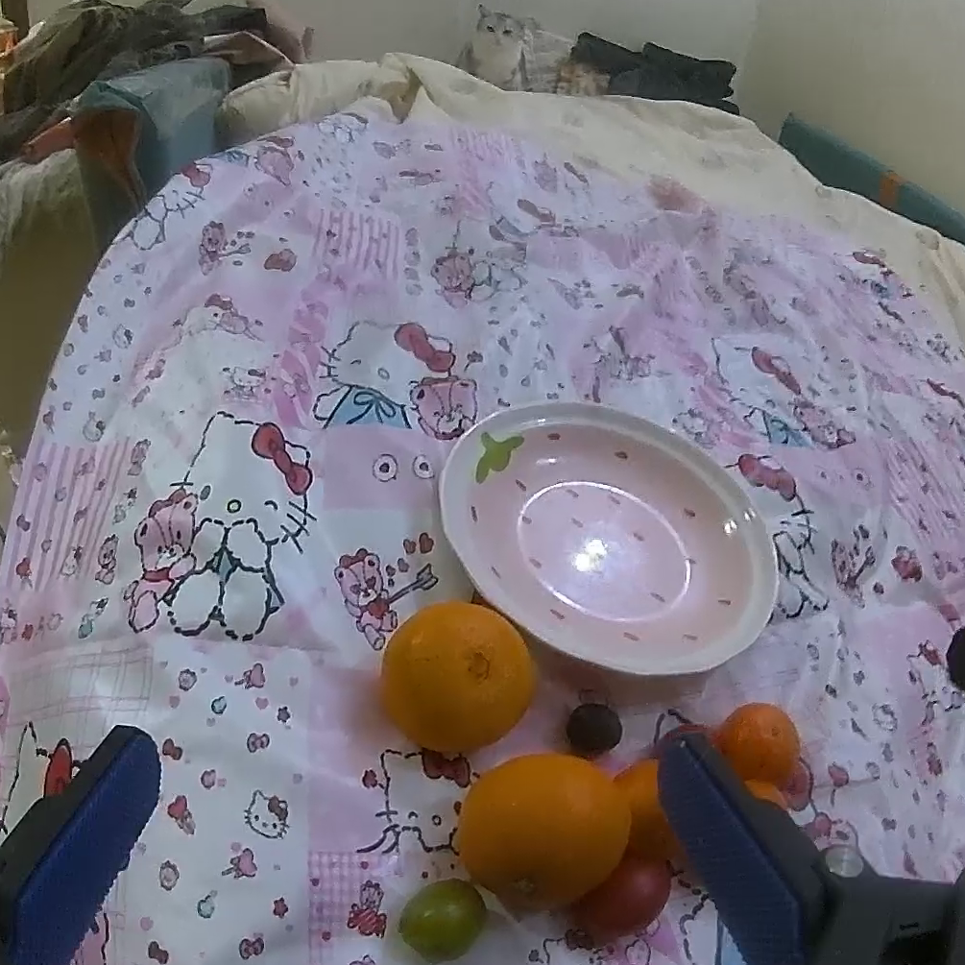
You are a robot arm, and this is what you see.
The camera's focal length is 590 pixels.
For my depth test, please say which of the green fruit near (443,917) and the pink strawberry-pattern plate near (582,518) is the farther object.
pink strawberry-pattern plate
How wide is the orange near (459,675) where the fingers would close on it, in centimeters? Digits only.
6.1
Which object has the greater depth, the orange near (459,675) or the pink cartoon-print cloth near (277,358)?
pink cartoon-print cloth
